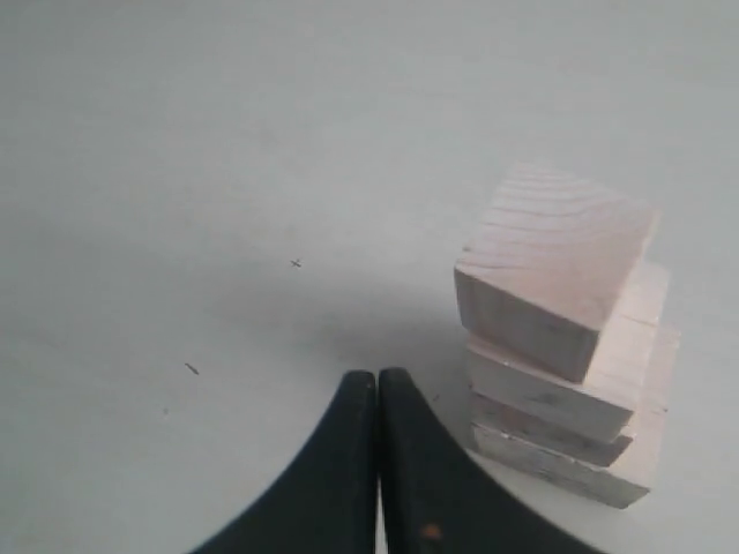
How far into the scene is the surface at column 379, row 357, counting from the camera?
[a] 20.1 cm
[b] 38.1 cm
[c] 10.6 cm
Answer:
b
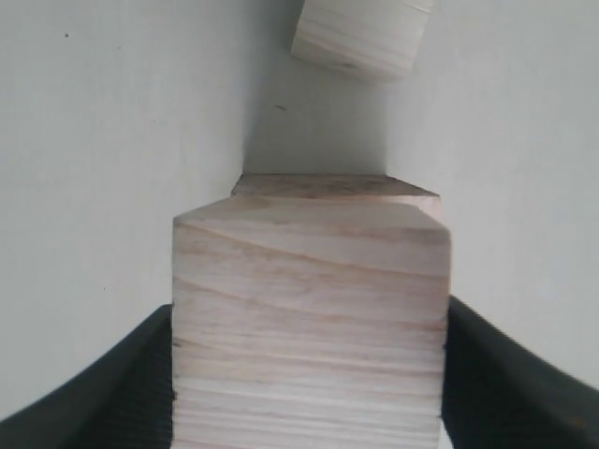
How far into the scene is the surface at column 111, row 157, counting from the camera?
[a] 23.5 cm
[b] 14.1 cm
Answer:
a
